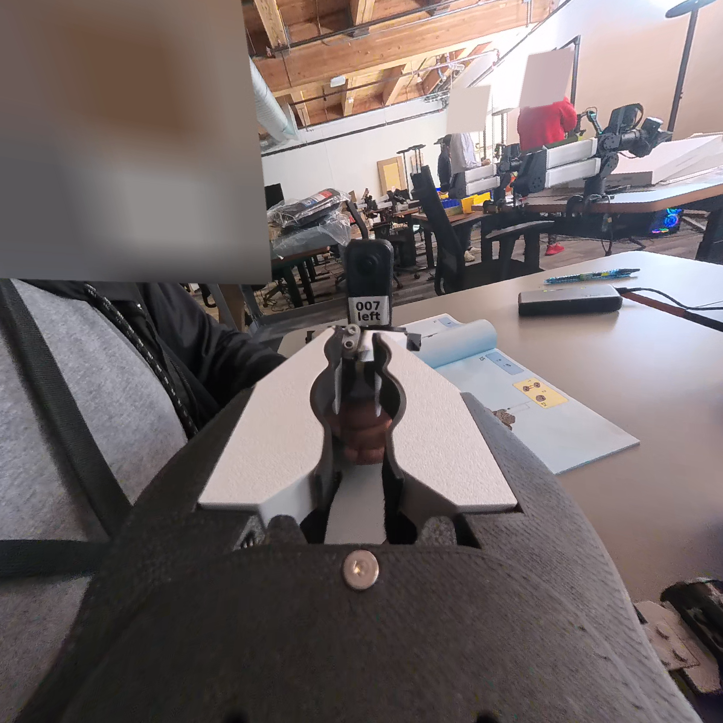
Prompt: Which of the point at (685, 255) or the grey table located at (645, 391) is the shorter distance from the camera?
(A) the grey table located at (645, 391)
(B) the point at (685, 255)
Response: (A)

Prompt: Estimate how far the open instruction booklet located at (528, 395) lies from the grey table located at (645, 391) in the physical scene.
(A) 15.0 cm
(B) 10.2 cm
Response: (B)

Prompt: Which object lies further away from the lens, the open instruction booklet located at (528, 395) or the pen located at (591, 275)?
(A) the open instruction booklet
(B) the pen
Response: (B)

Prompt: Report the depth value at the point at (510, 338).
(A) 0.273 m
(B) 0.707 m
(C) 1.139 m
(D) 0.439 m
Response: (D)

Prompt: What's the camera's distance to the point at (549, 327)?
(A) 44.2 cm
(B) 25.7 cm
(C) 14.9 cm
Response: (A)

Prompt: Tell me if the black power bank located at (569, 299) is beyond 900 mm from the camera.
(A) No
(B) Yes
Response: (A)

